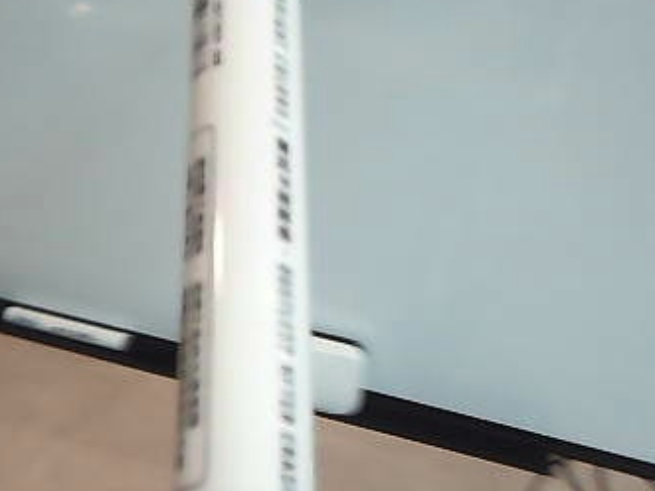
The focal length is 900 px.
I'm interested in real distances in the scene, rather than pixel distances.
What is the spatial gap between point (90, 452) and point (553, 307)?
1127 mm

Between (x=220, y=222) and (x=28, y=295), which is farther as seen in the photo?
(x=28, y=295)

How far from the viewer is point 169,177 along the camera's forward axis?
66.3 cm

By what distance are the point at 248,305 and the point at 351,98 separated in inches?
19.89

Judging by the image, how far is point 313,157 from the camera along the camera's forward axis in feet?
2.040

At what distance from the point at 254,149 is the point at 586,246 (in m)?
0.526

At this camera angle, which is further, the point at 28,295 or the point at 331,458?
the point at 331,458

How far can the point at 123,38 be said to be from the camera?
0.615m

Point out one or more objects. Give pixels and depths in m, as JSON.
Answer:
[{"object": "whiteboard", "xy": [644, 111], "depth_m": 0.546}, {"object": "marker pen", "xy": [242, 270], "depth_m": 0.100}]

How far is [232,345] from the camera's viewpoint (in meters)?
0.096

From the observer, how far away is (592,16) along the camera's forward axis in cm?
52.7

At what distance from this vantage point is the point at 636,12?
1.706ft

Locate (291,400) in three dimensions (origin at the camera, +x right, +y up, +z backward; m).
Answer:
(-0.004, -0.017, -0.096)

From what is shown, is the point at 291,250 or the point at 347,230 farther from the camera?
the point at 347,230

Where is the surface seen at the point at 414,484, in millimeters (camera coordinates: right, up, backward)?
(151, -414, -1541)

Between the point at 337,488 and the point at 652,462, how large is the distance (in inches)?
35.74

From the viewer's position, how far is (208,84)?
0.368ft

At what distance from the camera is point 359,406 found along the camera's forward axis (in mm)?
704
